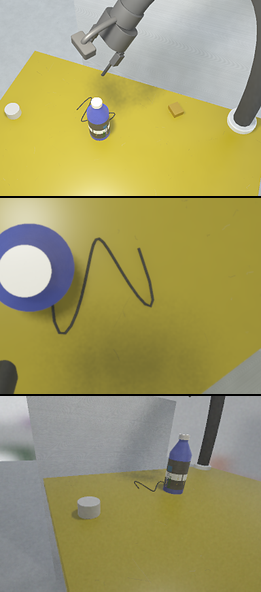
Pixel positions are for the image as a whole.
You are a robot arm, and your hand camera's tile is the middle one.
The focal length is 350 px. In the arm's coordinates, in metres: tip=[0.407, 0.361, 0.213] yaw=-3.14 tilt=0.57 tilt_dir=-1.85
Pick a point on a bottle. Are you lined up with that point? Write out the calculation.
Bottle: pixel (29, 268)
Going straight down, the gripper lands at: (76, 286)
Gap right in the image ~ -0.040 m
Gap up in the image ~ 0.027 m
Image right, in the arm's axes = (cos(yaw), sin(yaw)) = (cos(-3.14), sin(-3.14)) = (-1.000, -0.002)
Image up, in the arm's axes = (-sin(yaw), cos(yaw)) = (0.002, -1.000)
Move = gap right * image right + gap up * image up = -0.040 * (-1.000, -0.002) + 0.027 * (0.002, -1.000) = (0.040, -0.027) m
New position = tip + move = (0.407, 0.361) + (0.040, -0.027) = (0.447, 0.334) m
Length of the move = sqrt(0.040**2 + (-0.027)**2) = 0.048 m
Lined up (within 0.02 m)? 0.048 >= 0.02, so no
